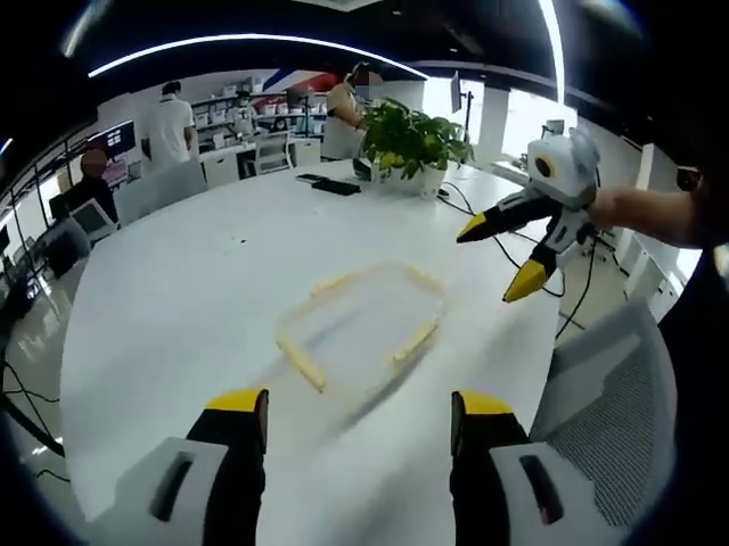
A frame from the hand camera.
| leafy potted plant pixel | (411, 143) |
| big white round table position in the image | (171, 307) |
